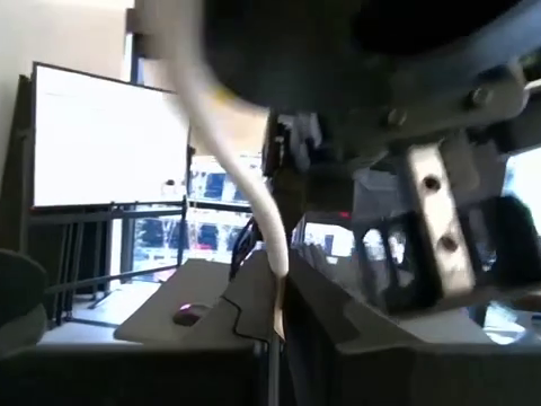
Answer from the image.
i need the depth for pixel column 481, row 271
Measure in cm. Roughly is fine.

around 13 centimetres

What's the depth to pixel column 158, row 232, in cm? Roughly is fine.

around 312 centimetres

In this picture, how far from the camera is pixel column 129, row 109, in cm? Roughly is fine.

around 251 centimetres

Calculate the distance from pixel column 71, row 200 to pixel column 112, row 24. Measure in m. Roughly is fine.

around 1.54 metres

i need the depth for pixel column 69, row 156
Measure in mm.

around 2244 millimetres

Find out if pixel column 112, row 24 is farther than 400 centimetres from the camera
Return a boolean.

false

